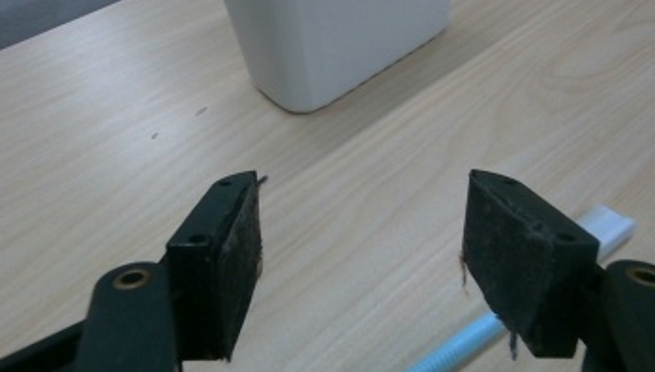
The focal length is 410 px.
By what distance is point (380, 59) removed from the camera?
255 mm

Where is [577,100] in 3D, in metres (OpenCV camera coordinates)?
(0.148, -0.051, 0.237)

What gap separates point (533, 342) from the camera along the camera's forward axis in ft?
0.245

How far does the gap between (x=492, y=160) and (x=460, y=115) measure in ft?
0.124

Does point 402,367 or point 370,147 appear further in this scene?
point 370,147

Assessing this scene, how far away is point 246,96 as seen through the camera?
0.272 metres

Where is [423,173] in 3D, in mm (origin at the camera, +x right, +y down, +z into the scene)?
(51, -7, 216)

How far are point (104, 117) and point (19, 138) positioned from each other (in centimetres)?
5.7

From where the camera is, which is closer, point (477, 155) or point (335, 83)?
point (477, 155)

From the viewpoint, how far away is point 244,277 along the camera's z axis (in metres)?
0.087

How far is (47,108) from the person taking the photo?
0.948 ft

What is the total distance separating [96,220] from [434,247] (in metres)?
0.177

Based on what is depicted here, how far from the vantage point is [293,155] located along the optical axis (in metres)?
0.234

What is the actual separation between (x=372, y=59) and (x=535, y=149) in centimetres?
10.8

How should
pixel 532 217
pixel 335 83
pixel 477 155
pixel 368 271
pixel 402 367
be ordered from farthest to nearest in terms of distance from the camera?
1. pixel 335 83
2. pixel 477 155
3. pixel 368 271
4. pixel 402 367
5. pixel 532 217

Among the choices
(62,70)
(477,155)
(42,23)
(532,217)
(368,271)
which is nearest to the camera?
(532,217)

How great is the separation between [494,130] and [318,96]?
10.3 centimetres

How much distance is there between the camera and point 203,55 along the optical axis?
308 mm

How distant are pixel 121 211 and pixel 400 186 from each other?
0.151m

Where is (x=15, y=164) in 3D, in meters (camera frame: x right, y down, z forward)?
(-0.195, -0.014, 0.255)

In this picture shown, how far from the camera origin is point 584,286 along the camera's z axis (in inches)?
2.75

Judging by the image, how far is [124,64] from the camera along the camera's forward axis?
312 mm

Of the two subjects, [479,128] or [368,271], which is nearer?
[368,271]
